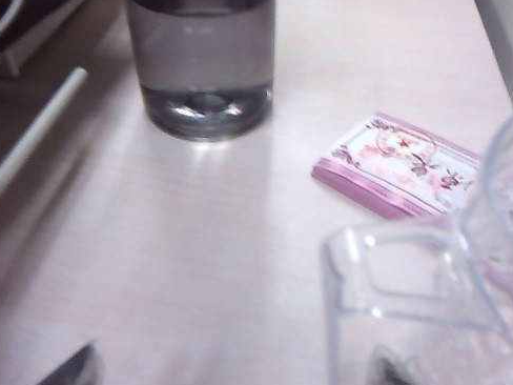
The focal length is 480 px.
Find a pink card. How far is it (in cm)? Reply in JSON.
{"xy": [396, 163], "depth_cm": 22.3}
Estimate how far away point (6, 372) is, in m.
0.155
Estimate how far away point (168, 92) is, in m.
0.230
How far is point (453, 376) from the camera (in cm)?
15.3
